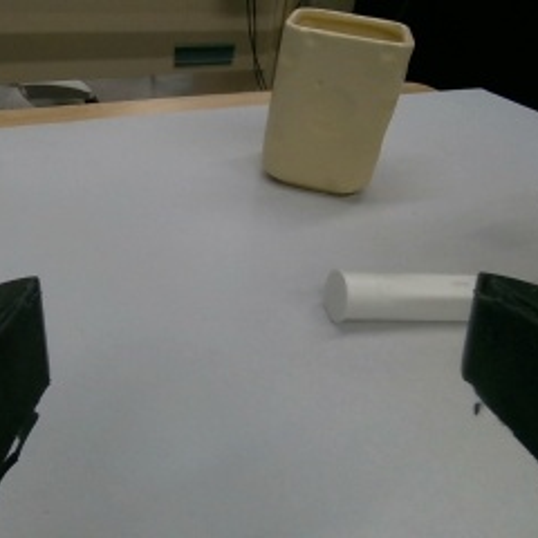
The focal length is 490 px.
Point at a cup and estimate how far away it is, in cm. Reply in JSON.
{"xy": [346, 52], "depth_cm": 29.7}
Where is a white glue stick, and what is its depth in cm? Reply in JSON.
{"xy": [364, 297], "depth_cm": 24.0}
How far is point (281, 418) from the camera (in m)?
0.203
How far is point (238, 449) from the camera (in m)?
0.189
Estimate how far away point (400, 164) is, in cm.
41.9
